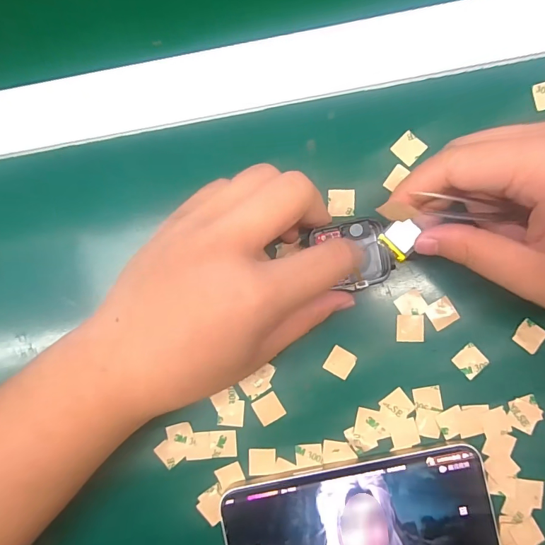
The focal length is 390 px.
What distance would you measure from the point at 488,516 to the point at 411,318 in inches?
4.44

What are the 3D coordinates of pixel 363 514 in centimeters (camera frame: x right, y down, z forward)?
(5.0, 13.3, 20.5)

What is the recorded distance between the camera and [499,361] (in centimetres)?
21.2

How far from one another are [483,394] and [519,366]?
25mm

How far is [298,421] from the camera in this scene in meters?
0.219

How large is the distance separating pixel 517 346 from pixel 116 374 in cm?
20.8

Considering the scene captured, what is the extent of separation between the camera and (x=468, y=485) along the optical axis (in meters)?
0.201

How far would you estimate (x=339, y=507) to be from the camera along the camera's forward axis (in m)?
0.205

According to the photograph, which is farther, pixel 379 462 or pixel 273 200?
pixel 379 462

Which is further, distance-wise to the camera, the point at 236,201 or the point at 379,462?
the point at 379,462

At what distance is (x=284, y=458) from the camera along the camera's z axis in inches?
8.58

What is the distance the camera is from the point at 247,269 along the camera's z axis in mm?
155

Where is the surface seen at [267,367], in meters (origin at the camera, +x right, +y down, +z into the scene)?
(-0.002, 0.055, 0.223)

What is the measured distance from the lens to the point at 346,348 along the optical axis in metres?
0.219

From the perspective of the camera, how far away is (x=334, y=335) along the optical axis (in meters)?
0.220

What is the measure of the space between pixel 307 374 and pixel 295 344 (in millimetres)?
19

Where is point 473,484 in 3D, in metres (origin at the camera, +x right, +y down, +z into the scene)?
(0.109, 0.115, 0.200)

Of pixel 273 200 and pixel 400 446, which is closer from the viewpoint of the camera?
pixel 273 200

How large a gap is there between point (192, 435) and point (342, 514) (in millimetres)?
94

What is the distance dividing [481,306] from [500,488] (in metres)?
0.101

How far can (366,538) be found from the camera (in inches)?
7.99
